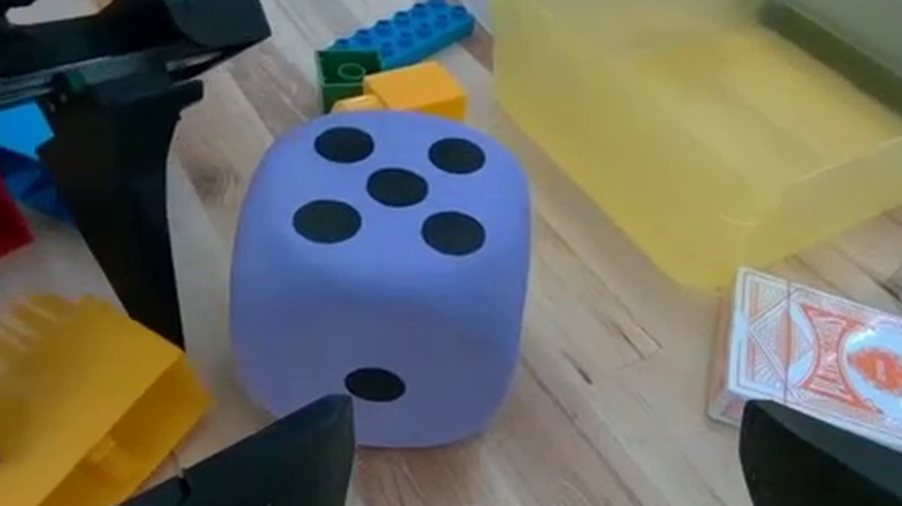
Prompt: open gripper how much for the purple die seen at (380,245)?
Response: I'd put it at 75 millimetres.

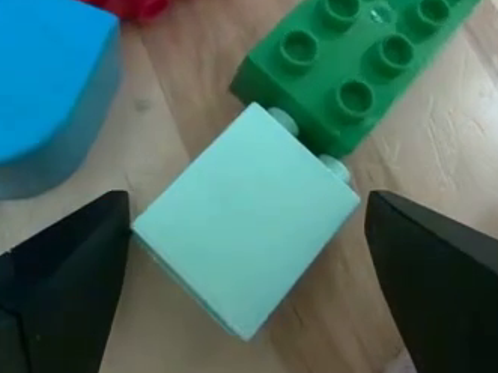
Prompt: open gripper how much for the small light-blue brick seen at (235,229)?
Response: I'd put it at 35 millimetres.

